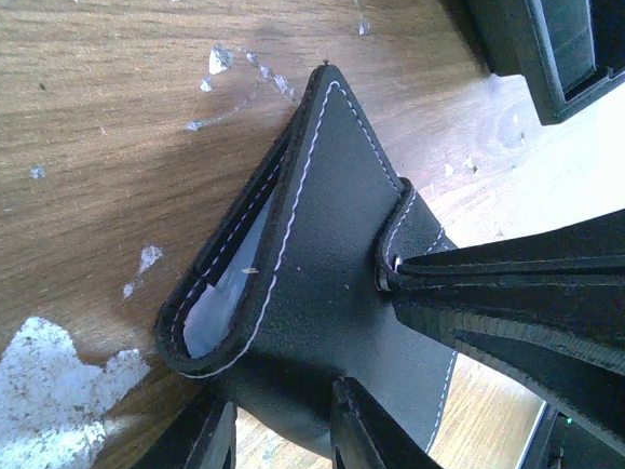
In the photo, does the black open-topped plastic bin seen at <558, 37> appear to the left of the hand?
no
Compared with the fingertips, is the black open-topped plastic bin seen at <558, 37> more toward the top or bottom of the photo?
top
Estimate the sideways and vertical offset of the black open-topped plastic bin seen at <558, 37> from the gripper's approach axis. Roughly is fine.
right: 4 inches, then up: 3 inches
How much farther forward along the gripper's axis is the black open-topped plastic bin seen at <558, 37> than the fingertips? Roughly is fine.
4 inches
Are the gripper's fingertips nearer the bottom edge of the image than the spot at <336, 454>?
no
